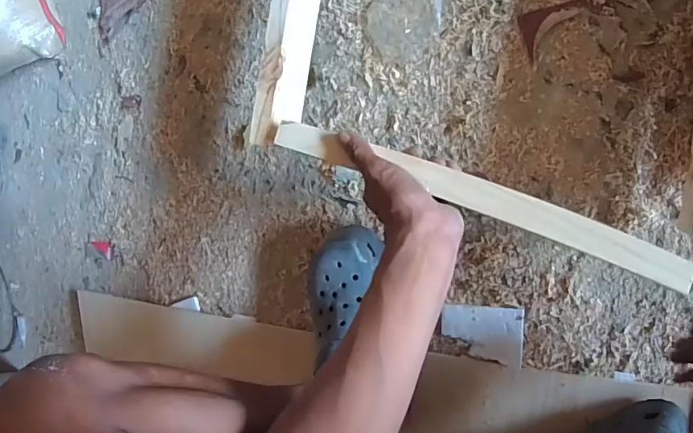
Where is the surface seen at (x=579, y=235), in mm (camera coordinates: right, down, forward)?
(197, 12, 386)

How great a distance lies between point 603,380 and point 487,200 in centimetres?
28.1

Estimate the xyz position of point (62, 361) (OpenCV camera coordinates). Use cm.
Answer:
(-21.6, 10.4, 31.7)

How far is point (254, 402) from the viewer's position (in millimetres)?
438

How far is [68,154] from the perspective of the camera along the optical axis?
37.31 inches

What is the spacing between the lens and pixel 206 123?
0.746m

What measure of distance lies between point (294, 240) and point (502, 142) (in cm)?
31.7

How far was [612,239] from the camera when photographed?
37.8cm

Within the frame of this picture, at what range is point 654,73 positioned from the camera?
0.439m

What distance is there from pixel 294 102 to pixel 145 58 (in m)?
0.424

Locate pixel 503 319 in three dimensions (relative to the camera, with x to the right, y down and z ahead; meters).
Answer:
(0.182, 0.117, 0.541)

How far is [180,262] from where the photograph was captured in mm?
804

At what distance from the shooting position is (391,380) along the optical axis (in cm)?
36.5

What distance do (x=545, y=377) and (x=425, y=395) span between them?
162mm

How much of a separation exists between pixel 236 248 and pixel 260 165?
0.443 feet

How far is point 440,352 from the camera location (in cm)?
59.5

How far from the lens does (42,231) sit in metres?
1.032
